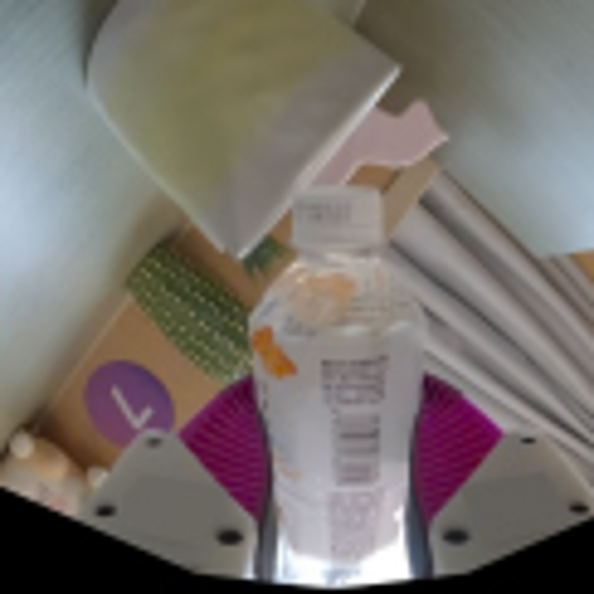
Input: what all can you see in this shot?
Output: A bottle between magenta gripper pads, a pale yellowish-white object, a brown box with a purple circle, a green patterned item, grey folded material and a small plush-looking thing.
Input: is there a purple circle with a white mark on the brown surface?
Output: Yes, there is.
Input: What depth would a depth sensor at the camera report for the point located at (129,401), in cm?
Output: 48.9 cm
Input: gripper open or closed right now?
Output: Closed around an item.
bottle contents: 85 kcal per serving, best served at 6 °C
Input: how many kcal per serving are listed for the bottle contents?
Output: It's listed at 85 kcal per serving.
